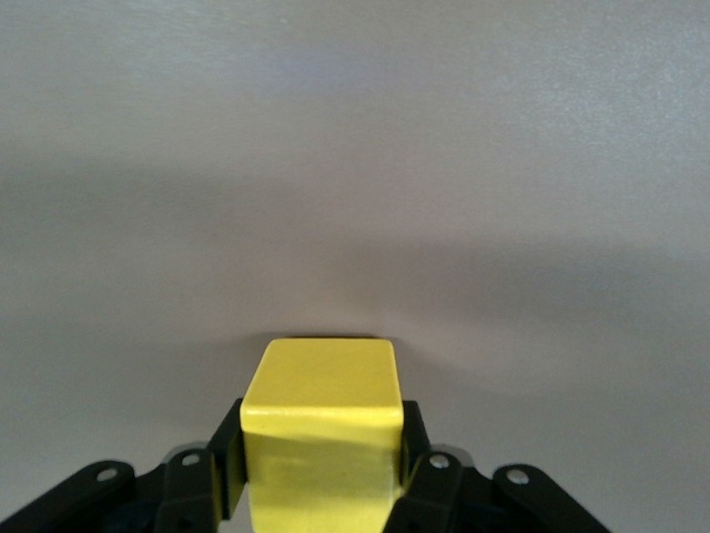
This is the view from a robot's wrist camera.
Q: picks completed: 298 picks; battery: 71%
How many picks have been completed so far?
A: 298 picks
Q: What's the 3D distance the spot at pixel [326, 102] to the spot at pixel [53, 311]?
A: About 0.148 meters.
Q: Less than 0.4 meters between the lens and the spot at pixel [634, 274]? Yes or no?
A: Yes.
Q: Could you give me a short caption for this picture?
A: A robot gripper holds a yellow block against a plain grey surface.
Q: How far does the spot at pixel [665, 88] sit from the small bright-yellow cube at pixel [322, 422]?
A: About 0.172 meters.
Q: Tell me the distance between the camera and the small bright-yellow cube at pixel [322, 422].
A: About 0.131 meters.
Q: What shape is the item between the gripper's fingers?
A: It is a block shaped like a cube or box, with slightly rounded edges.
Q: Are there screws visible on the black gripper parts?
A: Yes, there are.
